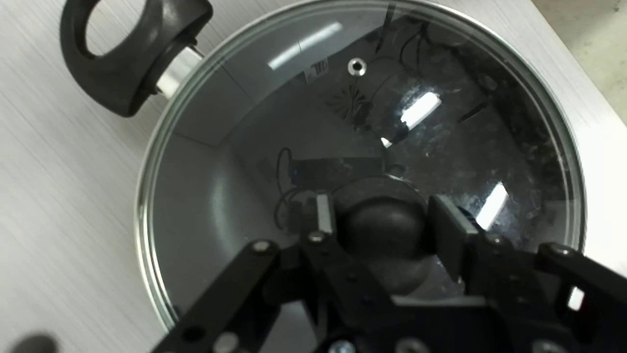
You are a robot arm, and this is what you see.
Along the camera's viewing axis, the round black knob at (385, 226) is six inches out.
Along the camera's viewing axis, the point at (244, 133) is eight inches out.
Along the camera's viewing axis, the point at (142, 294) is thirteen inches out.
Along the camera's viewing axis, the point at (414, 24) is eight inches out.
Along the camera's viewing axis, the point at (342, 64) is eight inches out.
